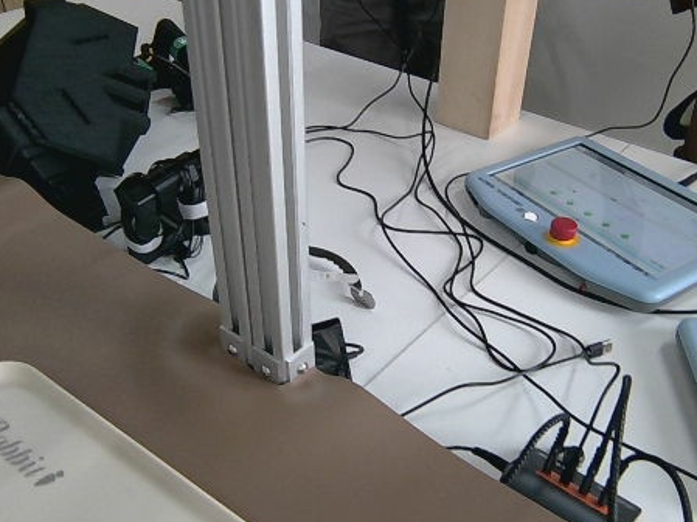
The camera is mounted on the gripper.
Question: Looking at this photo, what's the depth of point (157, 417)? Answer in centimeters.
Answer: About 48.8cm.

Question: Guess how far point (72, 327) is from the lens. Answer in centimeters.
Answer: About 55.9cm.

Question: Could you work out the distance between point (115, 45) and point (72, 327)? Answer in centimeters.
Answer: About 48.2cm.

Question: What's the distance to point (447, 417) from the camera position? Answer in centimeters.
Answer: About 61.8cm.

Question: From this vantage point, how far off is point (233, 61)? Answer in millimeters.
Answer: About 378mm.

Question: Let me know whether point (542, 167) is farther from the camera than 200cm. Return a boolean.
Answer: False

